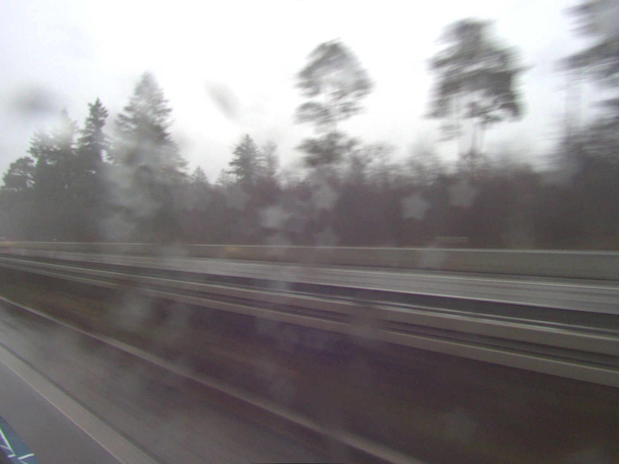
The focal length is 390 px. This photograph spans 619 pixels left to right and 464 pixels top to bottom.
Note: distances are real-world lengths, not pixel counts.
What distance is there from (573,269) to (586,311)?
0.56 metres

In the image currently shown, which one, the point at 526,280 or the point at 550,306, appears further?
the point at 550,306

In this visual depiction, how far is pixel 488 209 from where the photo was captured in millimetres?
29297

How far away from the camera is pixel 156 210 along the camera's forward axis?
6188 cm

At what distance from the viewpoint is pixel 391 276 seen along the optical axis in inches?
146

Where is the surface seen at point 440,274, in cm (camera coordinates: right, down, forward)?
(111, 35, 331)

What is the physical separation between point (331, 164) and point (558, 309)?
35.6 metres

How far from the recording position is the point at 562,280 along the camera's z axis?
2926 mm

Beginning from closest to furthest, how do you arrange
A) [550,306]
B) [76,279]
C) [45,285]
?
[550,306] → [76,279] → [45,285]

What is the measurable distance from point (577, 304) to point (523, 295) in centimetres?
39

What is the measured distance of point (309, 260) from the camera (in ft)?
13.9

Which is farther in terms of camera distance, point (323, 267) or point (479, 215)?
point (479, 215)

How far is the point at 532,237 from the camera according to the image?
2807 millimetres

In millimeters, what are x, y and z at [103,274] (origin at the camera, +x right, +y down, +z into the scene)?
(-3890, 772, 7190)

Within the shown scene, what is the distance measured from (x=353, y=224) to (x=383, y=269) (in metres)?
0.53

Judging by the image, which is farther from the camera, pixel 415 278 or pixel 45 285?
pixel 45 285

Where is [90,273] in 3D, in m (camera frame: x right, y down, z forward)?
(-4.37, 0.80, 7.62)

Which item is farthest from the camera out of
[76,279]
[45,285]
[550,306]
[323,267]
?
[45,285]

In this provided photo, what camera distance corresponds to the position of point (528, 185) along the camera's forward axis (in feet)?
81.1

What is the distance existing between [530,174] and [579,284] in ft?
100

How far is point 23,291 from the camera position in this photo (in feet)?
29.6

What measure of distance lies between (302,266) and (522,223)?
26424 mm

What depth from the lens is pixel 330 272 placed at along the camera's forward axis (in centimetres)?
402
